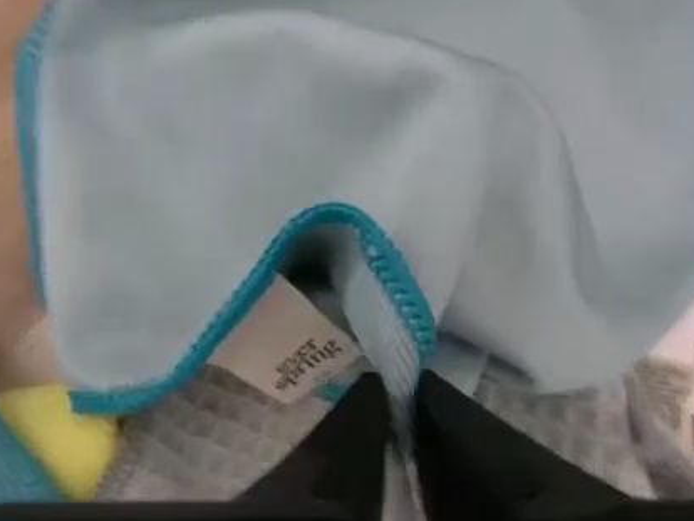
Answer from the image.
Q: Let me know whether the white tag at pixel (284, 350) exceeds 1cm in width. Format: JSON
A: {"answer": true}
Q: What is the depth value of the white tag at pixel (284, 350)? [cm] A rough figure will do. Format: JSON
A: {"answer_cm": 12}
